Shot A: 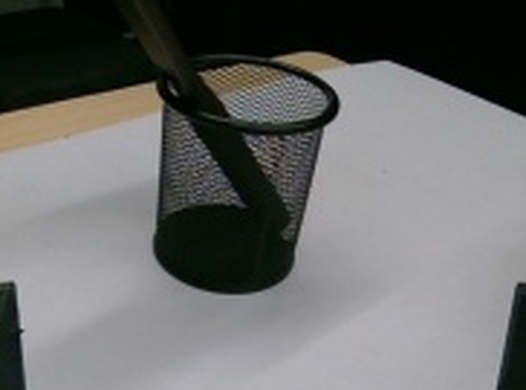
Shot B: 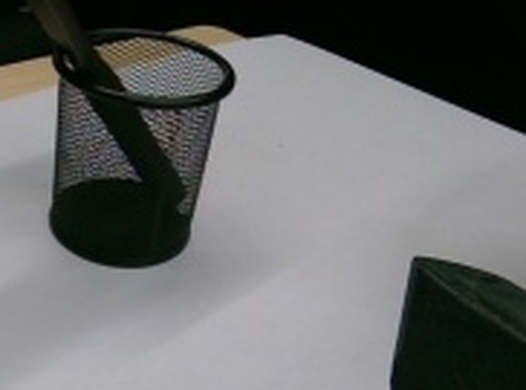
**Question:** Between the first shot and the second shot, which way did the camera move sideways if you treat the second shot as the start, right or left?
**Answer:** left

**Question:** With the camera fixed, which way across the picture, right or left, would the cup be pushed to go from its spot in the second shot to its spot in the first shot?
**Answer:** right

